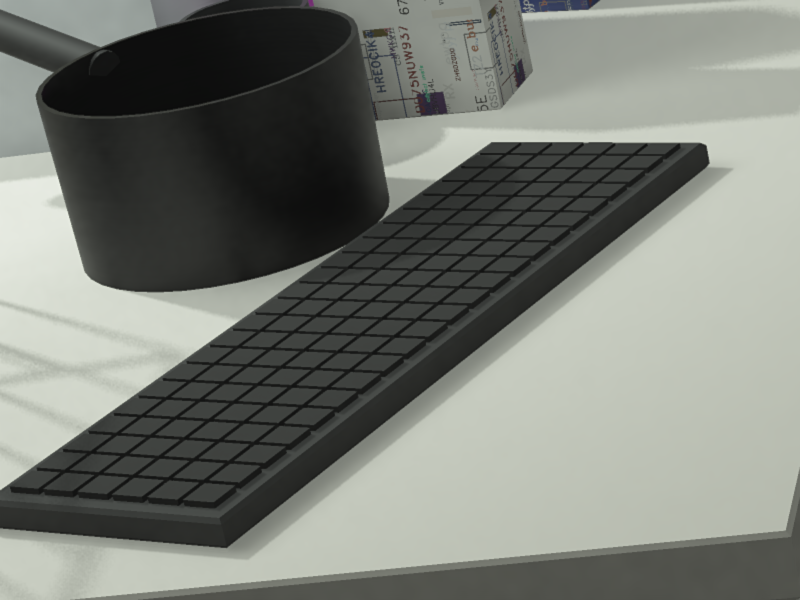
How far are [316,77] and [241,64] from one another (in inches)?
5.75

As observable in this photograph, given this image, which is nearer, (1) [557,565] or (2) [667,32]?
(1) [557,565]

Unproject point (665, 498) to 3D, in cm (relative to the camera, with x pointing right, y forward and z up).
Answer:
(10.6, 137.2, -8.0)

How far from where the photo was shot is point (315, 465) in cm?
146.1

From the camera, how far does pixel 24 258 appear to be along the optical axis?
71.91 inches

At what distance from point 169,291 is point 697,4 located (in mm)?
443

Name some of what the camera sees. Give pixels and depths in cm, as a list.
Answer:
- pot [213, 159]: 169.6 cm

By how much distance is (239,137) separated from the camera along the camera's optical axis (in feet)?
5.558

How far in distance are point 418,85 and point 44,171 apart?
0.227 metres

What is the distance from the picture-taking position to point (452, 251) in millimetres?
1647

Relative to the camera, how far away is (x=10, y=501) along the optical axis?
147.3 centimetres

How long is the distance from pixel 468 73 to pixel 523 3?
0.605 feet

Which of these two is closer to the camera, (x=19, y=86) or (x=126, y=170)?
(x=126, y=170)

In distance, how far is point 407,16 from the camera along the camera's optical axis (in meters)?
1.896

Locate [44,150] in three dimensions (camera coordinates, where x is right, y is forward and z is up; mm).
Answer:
(-208, 2004, 88)

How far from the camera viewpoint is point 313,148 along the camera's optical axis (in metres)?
1.715

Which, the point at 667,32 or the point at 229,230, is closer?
the point at 229,230

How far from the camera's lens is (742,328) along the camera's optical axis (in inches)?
60.03
